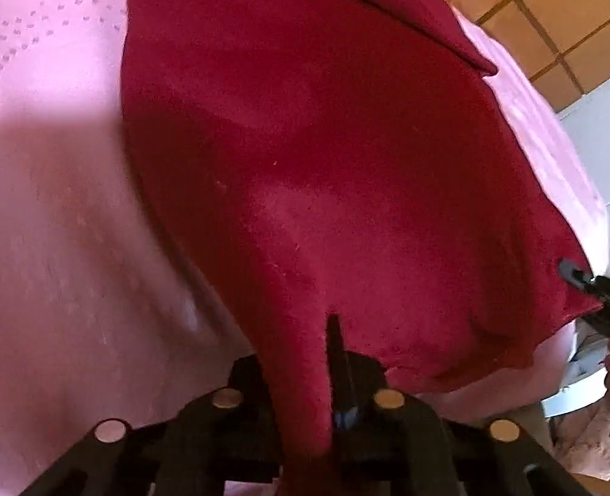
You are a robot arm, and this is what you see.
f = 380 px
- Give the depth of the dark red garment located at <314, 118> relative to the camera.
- 0.174 m
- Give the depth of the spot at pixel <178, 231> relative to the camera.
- 0.114 m
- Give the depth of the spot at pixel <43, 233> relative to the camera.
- 0.090 m
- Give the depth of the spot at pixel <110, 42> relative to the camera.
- 0.128 m
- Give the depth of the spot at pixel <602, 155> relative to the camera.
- 1.051 m
